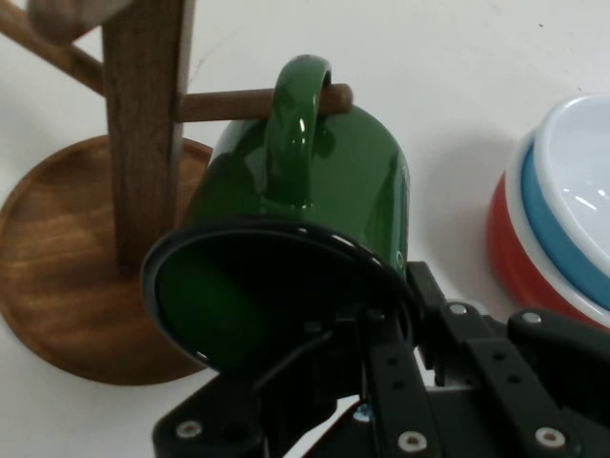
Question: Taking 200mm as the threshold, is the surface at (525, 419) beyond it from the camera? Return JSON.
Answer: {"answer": false}

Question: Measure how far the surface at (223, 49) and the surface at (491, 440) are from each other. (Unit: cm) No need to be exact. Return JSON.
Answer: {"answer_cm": 38}

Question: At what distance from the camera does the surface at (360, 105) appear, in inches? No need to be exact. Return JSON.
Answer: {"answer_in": 17}

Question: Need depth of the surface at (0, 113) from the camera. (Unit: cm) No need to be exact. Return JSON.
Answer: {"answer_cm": 35}

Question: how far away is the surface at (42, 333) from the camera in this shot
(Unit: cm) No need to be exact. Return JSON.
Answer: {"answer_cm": 30}

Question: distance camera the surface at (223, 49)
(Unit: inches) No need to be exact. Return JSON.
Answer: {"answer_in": 17}

